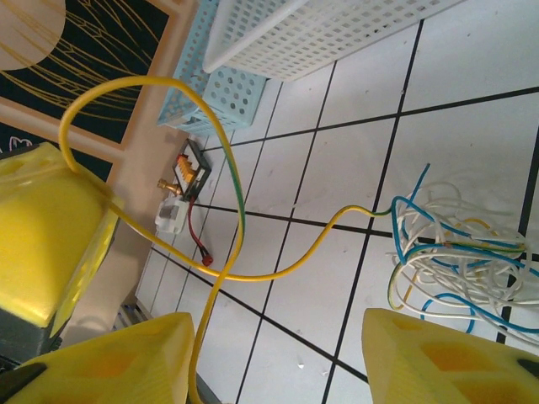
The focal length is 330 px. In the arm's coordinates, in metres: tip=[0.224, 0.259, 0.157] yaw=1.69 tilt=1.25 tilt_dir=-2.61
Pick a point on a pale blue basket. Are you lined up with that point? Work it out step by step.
Pale blue basket: at (231, 90)
Going straight down, the gripper lands at: (496, 369)
Offset right in the image ≈ -0.182 m
Offset up in the image ≈ 0.357 m
Image right, in the arm's axes = (cos(yaw), sin(yaw)) = (cos(1.69), sin(1.69)) = (-0.119, 0.993)
Image up, in the arm's axes = (-sin(yaw), cos(yaw)) = (-0.993, -0.119)
Move = offset right × image right + offset up × image up = -0.182 × (-0.119, 0.993) + 0.357 × (-0.993, -0.119) = (-0.333, -0.223) m
New position = tip + move = (0.224, 0.259) + (-0.333, -0.223) = (-0.109, 0.036) m
Length of the move = √((-0.333)² + (-0.223)²) = 0.401 m
Lined up (within 0.02 m)? 0.401 ≥ 0.02, so no
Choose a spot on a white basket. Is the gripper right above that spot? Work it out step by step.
White basket: at (281, 39)
Going straight down, the gripper lands at: (496, 369)
Offset right in the image ≈ -0.052 m
Offset up in the image ≈ 0.280 m
Image right, in the arm's axes = (cos(yaw), sin(yaw)) = (cos(1.69), sin(1.69)) = (-0.119, 0.993)
Image up, in the arm's axes = (-sin(yaw), cos(yaw)) = (-0.993, -0.119)
Move = offset right × image right + offset up × image up = -0.052 × (-0.119, 0.993) + 0.280 × (-0.993, -0.119) = (-0.272, -0.085) m
New position = tip + move = (0.224, 0.259) + (-0.272, -0.085) = (-0.048, 0.174) m
Length of the move = √((-0.272)² + (-0.085)²) = 0.285 m
Lined up (within 0.02 m)? 0.285 ≥ 0.02, so no
